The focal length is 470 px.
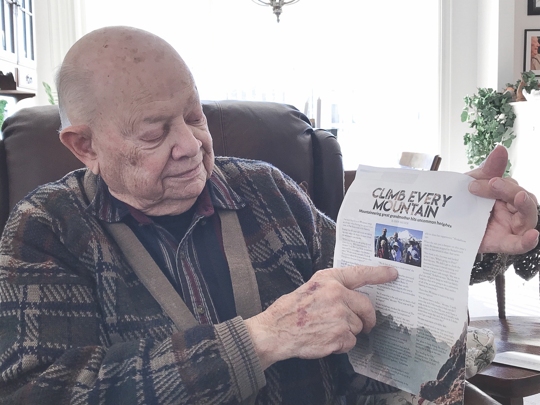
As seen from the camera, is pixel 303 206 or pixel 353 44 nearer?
pixel 303 206

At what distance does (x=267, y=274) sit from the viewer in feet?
3.12

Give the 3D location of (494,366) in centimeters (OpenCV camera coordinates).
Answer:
(58, 43, 122)

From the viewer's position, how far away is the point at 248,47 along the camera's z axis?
194 inches

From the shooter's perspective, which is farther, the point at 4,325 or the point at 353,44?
the point at 353,44

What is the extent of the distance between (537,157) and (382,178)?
3670 millimetres

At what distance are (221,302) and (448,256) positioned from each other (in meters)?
0.45

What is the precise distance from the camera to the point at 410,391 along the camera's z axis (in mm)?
690

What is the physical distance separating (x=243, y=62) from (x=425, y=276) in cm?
456

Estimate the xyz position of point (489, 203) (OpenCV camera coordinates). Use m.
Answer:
(0.30, 0.00, 0.65)

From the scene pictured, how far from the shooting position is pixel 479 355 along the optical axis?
3.10 feet

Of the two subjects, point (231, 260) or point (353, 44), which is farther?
point (353, 44)

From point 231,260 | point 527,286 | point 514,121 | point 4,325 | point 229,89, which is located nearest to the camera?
point 4,325

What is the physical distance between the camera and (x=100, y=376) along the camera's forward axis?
696mm

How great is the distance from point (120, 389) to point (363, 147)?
4767mm

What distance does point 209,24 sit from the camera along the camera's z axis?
4840 mm

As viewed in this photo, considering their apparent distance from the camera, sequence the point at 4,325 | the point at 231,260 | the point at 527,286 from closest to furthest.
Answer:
the point at 4,325 → the point at 231,260 → the point at 527,286

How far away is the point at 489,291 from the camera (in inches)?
128

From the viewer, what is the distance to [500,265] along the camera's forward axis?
871mm

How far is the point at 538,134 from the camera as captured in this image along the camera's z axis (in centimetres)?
376

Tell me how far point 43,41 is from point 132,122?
429 cm

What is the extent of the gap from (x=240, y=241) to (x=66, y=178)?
388mm

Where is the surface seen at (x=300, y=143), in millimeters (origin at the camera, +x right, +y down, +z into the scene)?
(84, -164, 1308)
